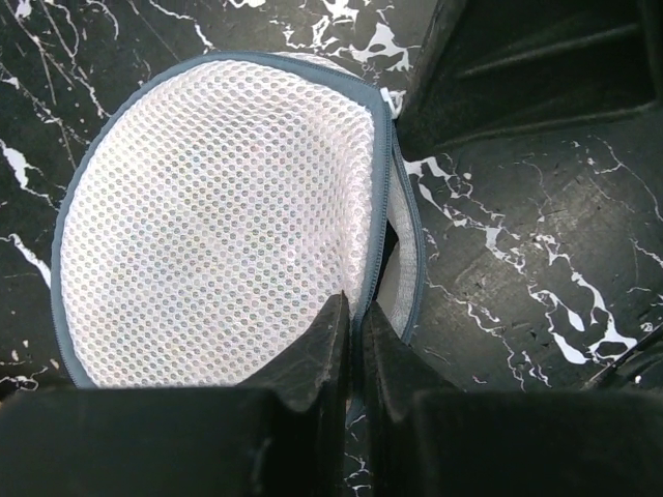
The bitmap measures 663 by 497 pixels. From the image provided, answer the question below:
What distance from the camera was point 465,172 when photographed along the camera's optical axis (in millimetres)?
265

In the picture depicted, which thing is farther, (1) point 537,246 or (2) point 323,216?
(1) point 537,246

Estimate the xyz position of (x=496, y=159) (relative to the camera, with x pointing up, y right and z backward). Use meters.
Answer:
(0.053, 0.099, -0.262)

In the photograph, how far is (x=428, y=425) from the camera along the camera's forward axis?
0.033m

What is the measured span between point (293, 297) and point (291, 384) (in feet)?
0.260

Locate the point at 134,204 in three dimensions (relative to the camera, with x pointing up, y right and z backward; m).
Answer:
(0.017, -0.078, -0.183)

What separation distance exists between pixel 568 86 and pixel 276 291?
0.368 ft

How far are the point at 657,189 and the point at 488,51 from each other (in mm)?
198

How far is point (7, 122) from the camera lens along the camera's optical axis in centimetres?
30.4

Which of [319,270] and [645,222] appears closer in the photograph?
[319,270]

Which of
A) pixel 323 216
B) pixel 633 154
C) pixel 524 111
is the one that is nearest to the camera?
pixel 524 111

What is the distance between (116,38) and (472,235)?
25.5cm

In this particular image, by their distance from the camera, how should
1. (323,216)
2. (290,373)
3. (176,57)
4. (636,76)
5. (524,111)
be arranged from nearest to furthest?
1. (290,373)
2. (636,76)
3. (524,111)
4. (323,216)
5. (176,57)

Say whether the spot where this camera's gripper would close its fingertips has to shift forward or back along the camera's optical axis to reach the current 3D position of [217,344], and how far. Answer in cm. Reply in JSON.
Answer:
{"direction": "forward", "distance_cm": 1.9}

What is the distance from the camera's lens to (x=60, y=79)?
0.297 m

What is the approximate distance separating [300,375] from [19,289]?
0.993ft

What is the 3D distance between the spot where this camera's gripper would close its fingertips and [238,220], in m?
0.056

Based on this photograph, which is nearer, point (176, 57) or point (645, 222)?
point (645, 222)

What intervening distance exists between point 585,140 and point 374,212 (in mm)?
187

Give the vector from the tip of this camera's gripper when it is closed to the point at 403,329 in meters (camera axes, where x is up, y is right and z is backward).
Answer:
(-0.006, 0.015, 0.004)

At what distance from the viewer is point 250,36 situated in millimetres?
279

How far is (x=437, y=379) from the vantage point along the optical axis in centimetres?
8.2

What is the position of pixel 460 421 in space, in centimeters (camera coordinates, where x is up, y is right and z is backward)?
(-1.2, 0.9, -3.1)

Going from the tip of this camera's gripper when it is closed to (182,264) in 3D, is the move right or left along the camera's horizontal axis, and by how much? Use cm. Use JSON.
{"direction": "left", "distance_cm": 6.5}

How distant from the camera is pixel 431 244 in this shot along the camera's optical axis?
27.1cm

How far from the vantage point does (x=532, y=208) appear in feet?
0.855

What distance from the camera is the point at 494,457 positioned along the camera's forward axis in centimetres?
2.9
